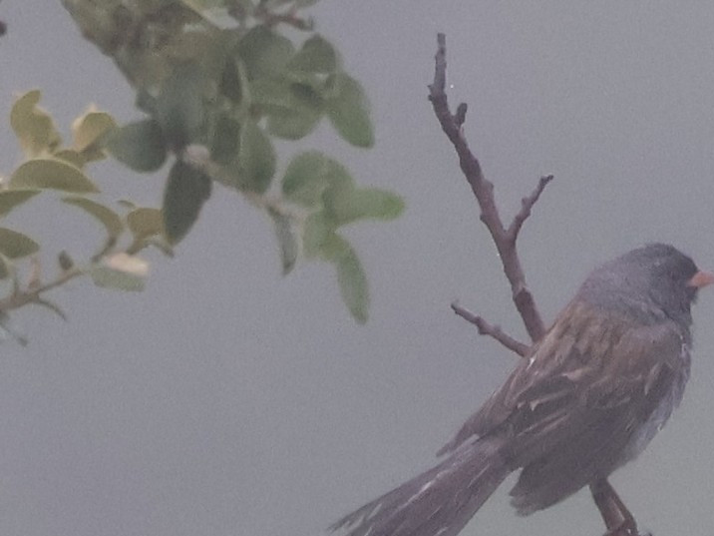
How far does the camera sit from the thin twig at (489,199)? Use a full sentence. From the viewpoint of this photo, the thin twig at (489,199) is 59.4 cm away.
